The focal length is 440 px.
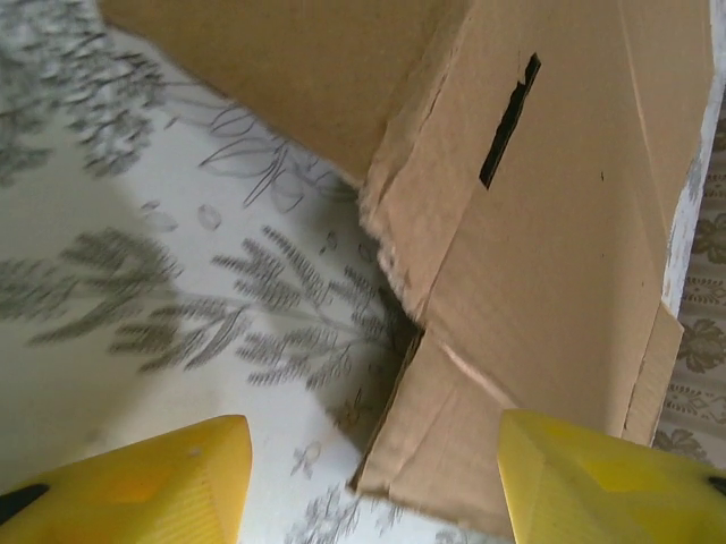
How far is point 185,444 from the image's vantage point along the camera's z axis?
77mm

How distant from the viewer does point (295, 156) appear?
106 millimetres

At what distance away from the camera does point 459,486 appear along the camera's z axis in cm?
15.3

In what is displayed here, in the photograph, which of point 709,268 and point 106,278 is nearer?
point 106,278

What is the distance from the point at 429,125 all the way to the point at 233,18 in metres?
0.04

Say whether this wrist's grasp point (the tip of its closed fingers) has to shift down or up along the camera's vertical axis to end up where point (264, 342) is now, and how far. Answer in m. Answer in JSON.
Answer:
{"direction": "up", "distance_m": 0.017}

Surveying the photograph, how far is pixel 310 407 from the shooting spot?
120 mm

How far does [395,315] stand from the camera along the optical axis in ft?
0.46

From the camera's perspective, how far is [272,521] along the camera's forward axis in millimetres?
116

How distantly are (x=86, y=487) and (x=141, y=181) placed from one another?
0.05 m

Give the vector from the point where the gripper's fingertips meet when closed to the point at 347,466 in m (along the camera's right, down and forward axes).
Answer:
(-0.008, 0.025, 0.040)

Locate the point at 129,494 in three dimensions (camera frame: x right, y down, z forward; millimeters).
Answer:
(-39, 37, 73)

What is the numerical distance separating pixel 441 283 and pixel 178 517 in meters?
0.09

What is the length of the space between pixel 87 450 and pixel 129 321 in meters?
0.03

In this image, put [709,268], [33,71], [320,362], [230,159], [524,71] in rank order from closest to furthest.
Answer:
[33,71] → [230,159] → [320,362] → [524,71] → [709,268]

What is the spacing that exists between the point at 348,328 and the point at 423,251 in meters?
0.03

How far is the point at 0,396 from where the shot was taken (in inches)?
2.79

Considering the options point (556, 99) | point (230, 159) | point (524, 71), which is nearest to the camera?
point (230, 159)

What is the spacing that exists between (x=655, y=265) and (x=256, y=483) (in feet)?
1.09

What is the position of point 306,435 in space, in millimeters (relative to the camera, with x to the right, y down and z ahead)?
(-16, 44, 120)

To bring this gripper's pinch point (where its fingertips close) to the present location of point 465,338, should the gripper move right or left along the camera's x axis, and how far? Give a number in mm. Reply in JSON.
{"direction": "right", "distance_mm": 30}

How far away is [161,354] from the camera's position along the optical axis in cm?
8.9

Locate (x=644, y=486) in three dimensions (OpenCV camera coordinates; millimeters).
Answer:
(43, 33, 68)

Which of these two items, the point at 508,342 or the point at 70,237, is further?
the point at 508,342

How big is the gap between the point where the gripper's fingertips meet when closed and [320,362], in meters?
0.03

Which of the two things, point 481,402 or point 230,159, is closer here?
point 230,159

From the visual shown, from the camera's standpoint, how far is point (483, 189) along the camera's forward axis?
14.0cm
